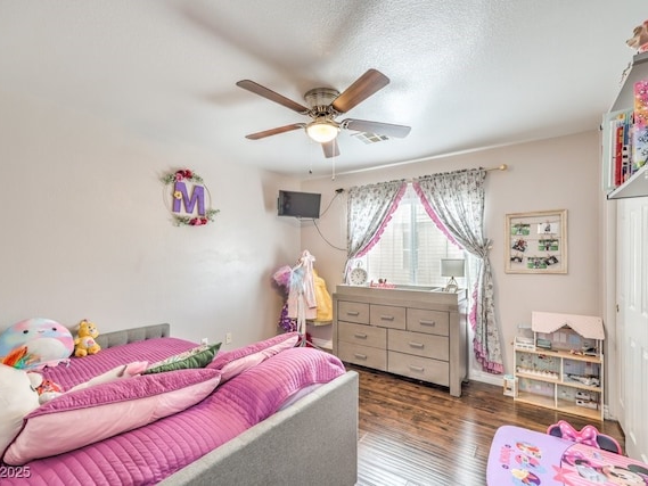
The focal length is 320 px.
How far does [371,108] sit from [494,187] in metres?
1.73

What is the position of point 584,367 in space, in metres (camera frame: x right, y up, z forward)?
(2.30, -1.09, 2.76)

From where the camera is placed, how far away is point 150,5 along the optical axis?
4.94ft

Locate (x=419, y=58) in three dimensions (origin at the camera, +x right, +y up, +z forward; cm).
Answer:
(56, 108, 185)

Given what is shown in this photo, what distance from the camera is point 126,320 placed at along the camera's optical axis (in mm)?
2980

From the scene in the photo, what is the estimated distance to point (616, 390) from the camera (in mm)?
2501

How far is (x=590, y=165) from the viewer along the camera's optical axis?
2.85 m

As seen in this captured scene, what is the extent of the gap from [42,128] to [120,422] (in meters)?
2.53

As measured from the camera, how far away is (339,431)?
5.38 feet

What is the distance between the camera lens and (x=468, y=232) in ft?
11.3

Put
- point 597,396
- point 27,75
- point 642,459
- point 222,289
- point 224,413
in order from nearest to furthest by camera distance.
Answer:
point 224,413 < point 642,459 < point 27,75 < point 597,396 < point 222,289

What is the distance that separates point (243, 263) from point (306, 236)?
46.2 inches

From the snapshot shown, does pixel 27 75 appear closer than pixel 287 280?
Yes

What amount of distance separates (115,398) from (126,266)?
220cm

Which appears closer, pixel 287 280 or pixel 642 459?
pixel 642 459

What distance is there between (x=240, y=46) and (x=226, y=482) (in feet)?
6.65

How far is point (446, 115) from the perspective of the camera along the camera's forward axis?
2610 mm

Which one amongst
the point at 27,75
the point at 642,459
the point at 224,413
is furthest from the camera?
the point at 27,75

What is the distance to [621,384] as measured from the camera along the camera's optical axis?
7.75ft

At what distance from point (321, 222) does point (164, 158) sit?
2.21 meters

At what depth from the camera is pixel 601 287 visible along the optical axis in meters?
2.76

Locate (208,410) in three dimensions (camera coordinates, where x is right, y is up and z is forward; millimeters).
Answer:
(-476, -694, 1332)

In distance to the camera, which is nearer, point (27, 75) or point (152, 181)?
point (27, 75)
